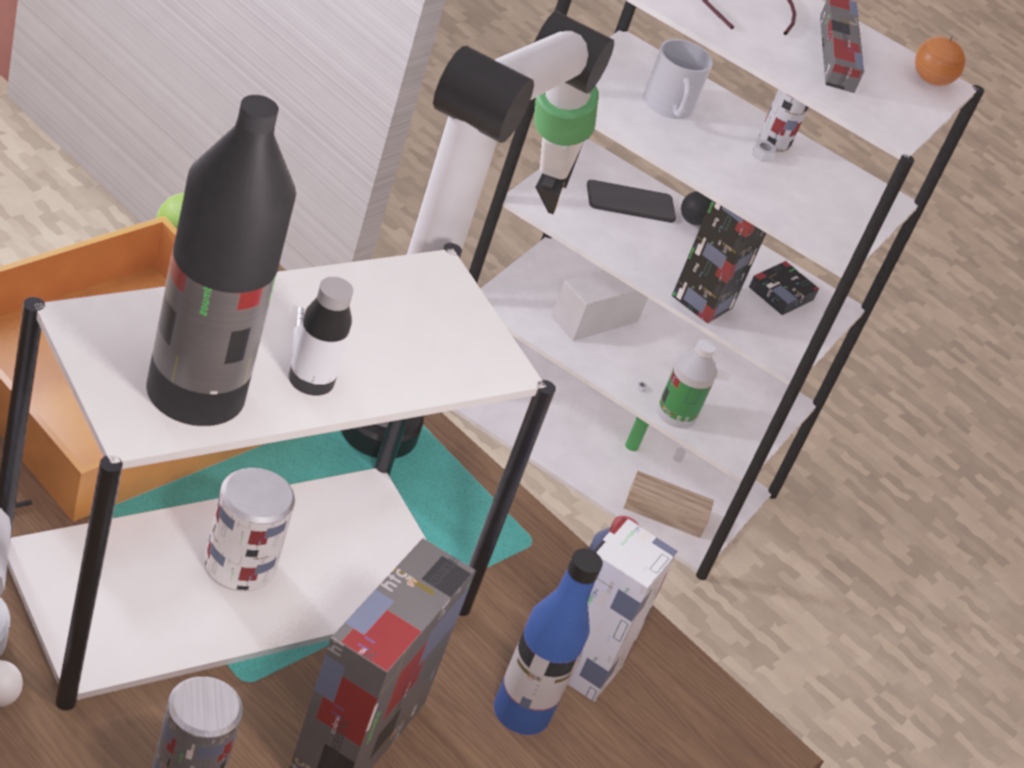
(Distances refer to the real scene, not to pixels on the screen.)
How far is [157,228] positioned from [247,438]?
2.128 ft

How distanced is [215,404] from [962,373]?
2.494 metres

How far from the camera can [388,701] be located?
5.979 feet

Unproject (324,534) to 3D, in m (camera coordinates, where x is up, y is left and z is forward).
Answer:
(-0.158, 0.197, 2.115)

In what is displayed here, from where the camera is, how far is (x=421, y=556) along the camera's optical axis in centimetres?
185.8

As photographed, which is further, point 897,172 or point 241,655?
point 897,172

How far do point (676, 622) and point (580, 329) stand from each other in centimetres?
50.4

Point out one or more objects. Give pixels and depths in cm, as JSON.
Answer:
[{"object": "box", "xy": [383, 662], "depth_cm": 175.5}]

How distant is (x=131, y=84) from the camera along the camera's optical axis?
3478 mm

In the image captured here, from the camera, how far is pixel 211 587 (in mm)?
2022

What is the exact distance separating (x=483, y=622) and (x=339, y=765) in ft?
0.981

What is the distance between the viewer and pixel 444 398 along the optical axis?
72.47 inches

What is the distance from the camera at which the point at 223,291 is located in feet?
5.345

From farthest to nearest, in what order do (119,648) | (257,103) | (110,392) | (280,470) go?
(280,470) → (119,648) → (110,392) → (257,103)

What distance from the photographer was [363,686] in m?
1.774

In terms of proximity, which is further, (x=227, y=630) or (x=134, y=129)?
(x=134, y=129)

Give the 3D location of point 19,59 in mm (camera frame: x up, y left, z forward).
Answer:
(597, 905, 3693)

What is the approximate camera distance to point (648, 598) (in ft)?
6.526
